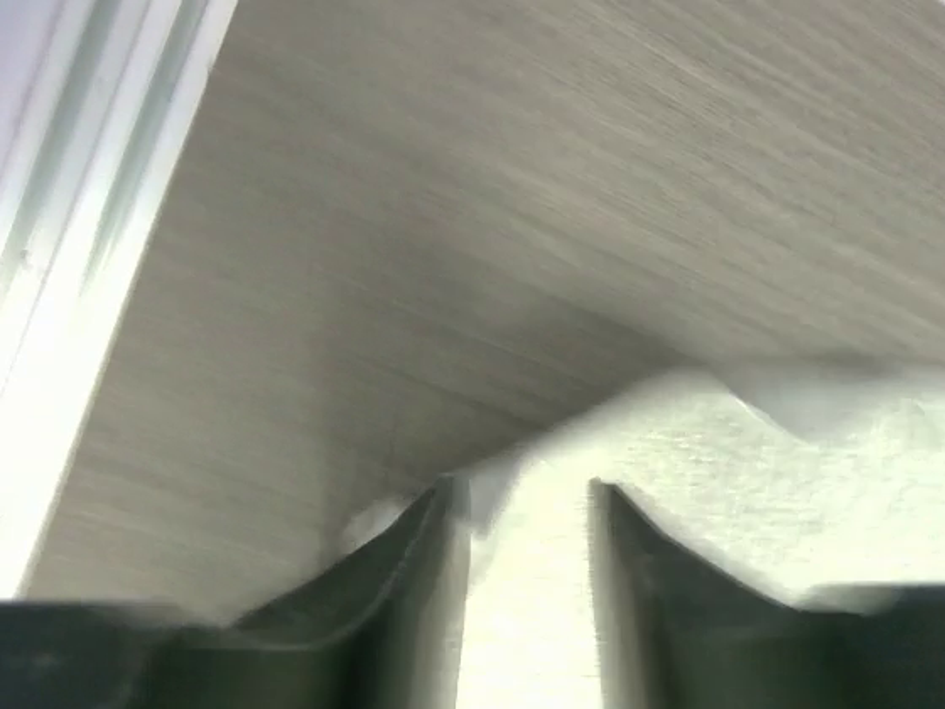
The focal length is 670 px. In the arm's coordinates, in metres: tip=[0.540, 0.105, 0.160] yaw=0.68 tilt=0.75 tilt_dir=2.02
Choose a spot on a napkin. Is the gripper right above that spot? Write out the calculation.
Napkin: pixel (810, 475)
Where the gripper would land: (462, 405)
Offset right in the image ≈ 0.171 m
Offset up in the image ≈ -0.040 m
Image right, in the arm's axes = (cos(yaw), sin(yaw)) = (cos(0.68), sin(0.68)) = (0.778, 0.629)
Image up, in the arm's axes = (-sin(yaw), cos(yaw)) = (-0.629, 0.778)
Move = offset right × image right + offset up × image up = 0.171 × (0.778, 0.629) + (-0.040) × (-0.629, 0.778) = (0.158, 0.076) m
Target = tip + move = (0.540, 0.105) + (0.158, 0.076) = (0.698, 0.181) m
Length of the move = √(0.158² + 0.076²) = 0.175 m
Lined up (within 0.02 m)? 0.175 ≥ 0.02, so no
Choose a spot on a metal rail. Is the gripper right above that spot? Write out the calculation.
Metal rail: pixel (68, 254)
Where the gripper would land: (462, 405)
Offset right in the image ≈ -0.146 m
Offset up in the image ≈ 0.061 m
Image right, in the arm's axes = (cos(yaw), sin(yaw)) = (cos(0.68), sin(0.68)) = (0.778, 0.629)
Image up, in the arm's axes = (-sin(yaw), cos(yaw)) = (-0.629, 0.778)
Move = offset right × image right + offset up × image up = -0.146 × (0.778, 0.629) + 0.061 × (-0.629, 0.778) = (-0.152, -0.044) m
Target = tip + move = (0.540, 0.105) + (-0.152, -0.044) = (0.388, 0.061) m
Length of the move = √((-0.152)² + (-0.044)²) = 0.158 m
Lined up (within 0.02 m)? 0.158 ≥ 0.02, so no
